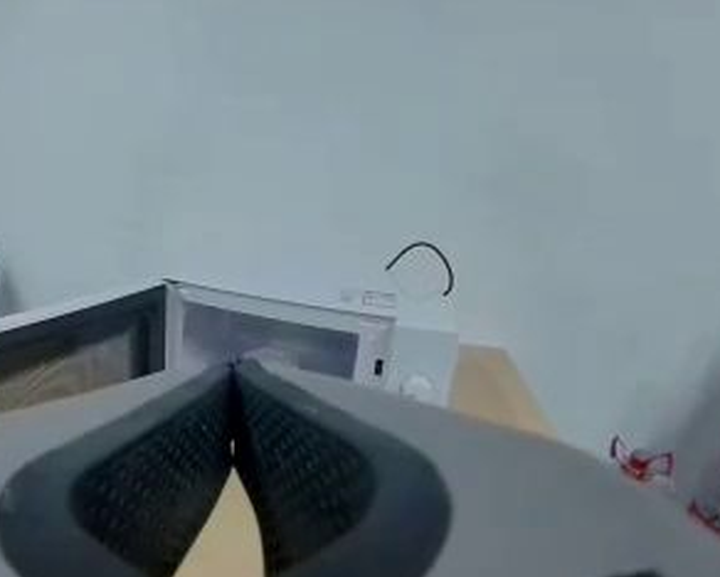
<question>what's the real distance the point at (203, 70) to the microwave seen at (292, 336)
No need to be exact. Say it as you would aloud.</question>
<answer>eighty-six centimetres</answer>
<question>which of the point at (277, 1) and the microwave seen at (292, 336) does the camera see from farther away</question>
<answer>the point at (277, 1)</answer>
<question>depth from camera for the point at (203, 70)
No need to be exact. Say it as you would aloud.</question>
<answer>ninety centimetres</answer>
